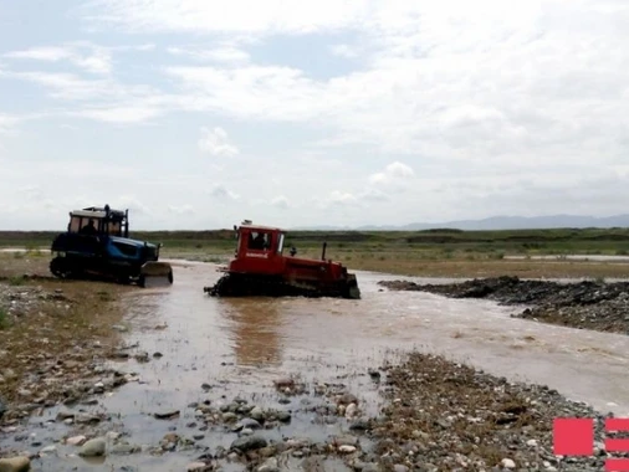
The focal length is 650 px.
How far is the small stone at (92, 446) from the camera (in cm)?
750.8
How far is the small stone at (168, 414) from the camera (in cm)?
893.8
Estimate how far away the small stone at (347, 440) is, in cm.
794.3
